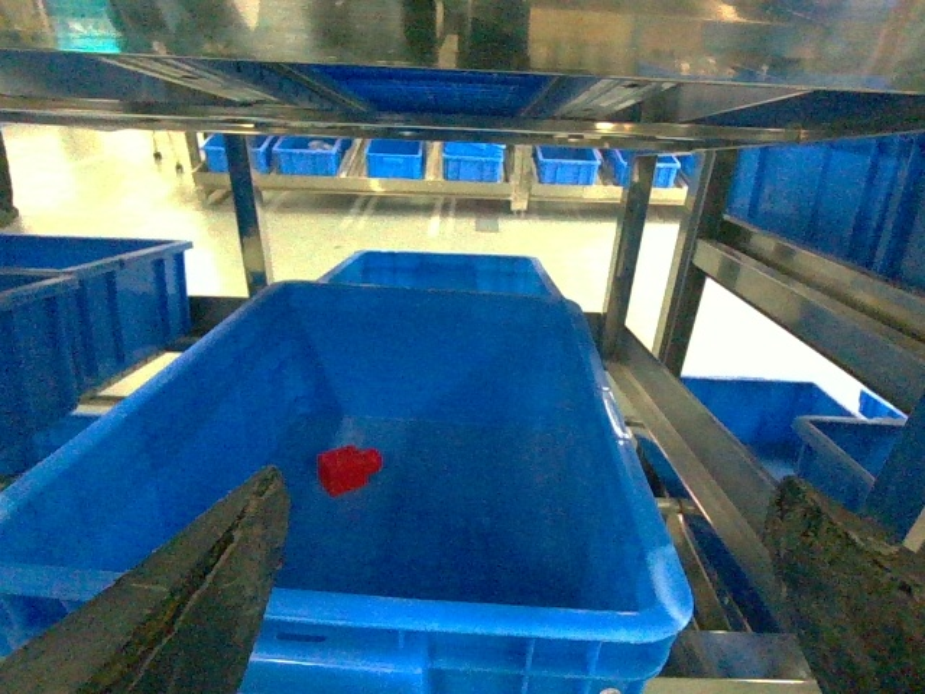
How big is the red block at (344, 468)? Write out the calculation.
Physical size ≈ 6.6 cm
Endpoints: (318, 478), (382, 456)
Apparent size = √((382 − 318)² + (478 − 456)²) = 68 px
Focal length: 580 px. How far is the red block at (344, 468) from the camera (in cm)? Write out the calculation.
Distance from the camera = focal length × physical size ÷ apparent size = 580 × 6.6 ÷ 68 = 56.3 cm
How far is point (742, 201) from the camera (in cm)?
92.1
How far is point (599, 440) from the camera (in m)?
0.41
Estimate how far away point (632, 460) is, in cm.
34.9
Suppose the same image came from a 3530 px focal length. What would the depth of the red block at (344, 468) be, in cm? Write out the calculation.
Distance from the camera = focal length × physical size ÷ apparent size = 3530 × 6.6 ÷ 68 = 342.6 cm
